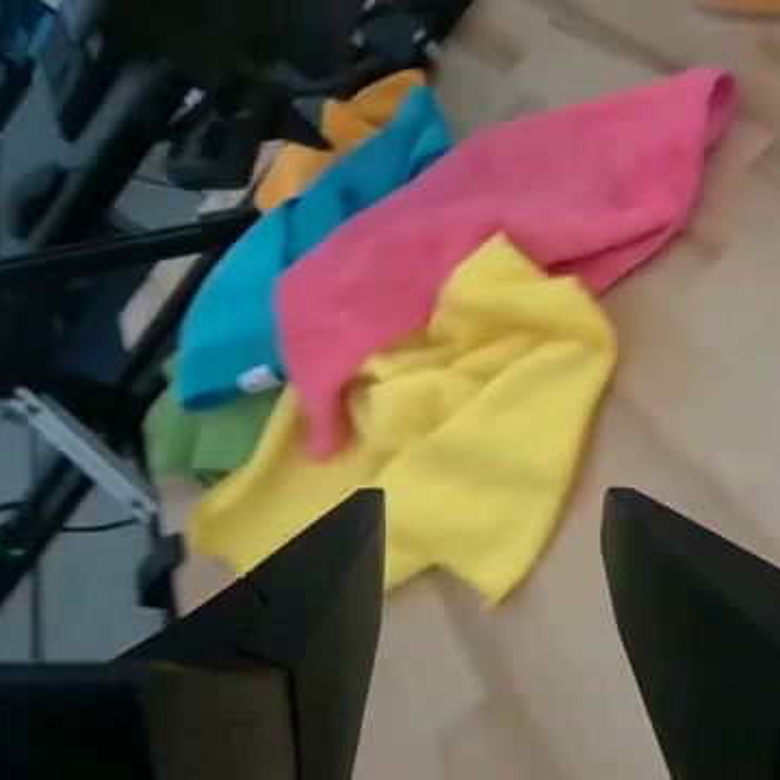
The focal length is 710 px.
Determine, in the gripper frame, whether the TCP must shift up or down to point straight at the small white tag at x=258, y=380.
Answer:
down
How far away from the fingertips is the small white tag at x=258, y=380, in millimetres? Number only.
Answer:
378
